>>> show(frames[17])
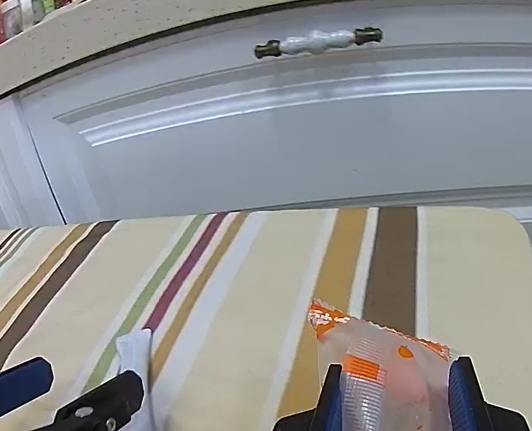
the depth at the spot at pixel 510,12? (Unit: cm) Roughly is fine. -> 35 centimetres
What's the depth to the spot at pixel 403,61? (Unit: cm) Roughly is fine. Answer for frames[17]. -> 41 centimetres
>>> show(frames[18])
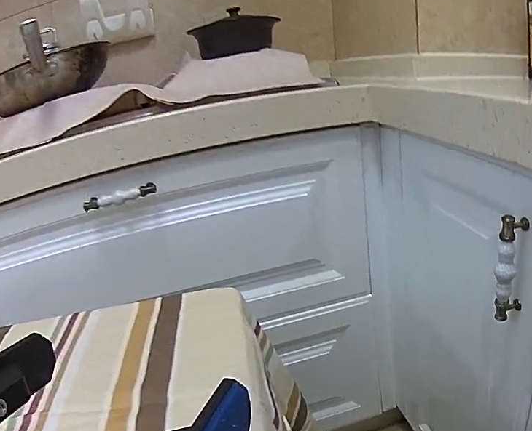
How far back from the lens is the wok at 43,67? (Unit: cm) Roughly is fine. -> 74 centimetres
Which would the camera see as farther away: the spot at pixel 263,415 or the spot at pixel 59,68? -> the spot at pixel 59,68
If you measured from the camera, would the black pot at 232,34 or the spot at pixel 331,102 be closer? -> the spot at pixel 331,102
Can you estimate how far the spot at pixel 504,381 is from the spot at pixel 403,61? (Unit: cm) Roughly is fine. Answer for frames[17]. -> 33 centimetres
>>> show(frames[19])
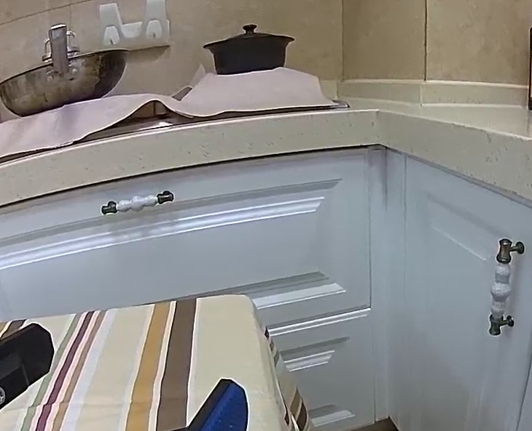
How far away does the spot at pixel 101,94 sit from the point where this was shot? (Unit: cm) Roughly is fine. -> 89 centimetres
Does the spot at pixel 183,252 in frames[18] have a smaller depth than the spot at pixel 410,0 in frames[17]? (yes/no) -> no
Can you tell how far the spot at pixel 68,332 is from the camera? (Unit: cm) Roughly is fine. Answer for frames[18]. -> 54 centimetres
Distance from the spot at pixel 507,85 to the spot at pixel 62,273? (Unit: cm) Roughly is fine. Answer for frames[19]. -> 92 centimetres
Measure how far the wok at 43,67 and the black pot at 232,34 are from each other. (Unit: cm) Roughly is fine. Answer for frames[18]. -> 38 centimetres
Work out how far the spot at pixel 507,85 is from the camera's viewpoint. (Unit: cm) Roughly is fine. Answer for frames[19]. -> 81 centimetres
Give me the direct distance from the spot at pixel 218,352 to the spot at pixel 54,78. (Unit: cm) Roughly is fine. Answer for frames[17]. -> 41 centimetres
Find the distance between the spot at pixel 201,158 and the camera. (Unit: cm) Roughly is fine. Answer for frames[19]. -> 69 centimetres
